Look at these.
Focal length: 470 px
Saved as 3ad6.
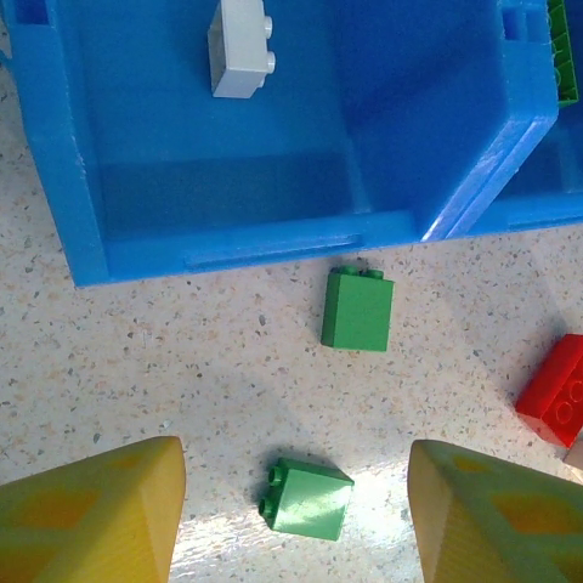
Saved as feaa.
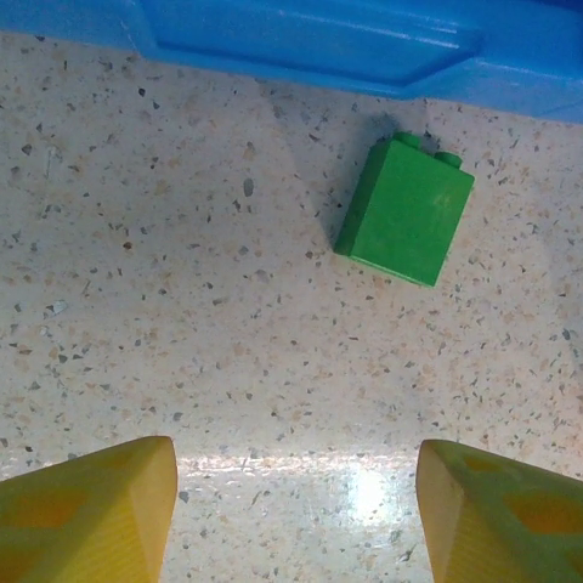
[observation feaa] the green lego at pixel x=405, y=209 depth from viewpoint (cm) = 14.6
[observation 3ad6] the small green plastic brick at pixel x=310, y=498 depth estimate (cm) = 23.5
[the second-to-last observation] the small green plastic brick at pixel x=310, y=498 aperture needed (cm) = 4.3
